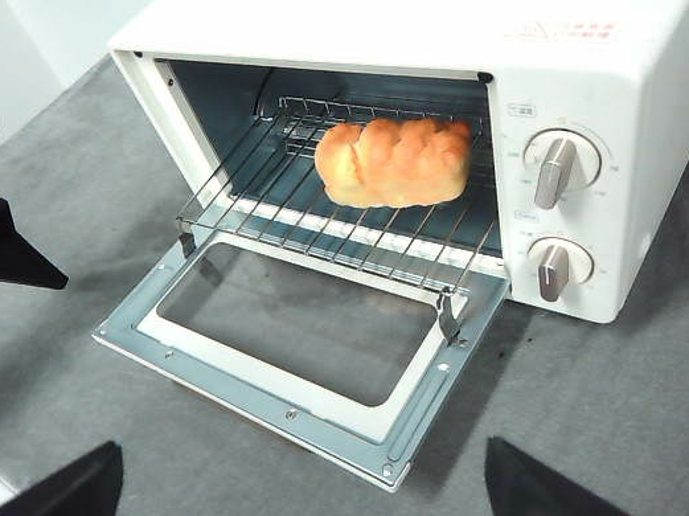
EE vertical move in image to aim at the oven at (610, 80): up
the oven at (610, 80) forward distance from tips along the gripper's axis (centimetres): 16.4
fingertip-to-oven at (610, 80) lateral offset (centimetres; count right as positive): 12.8
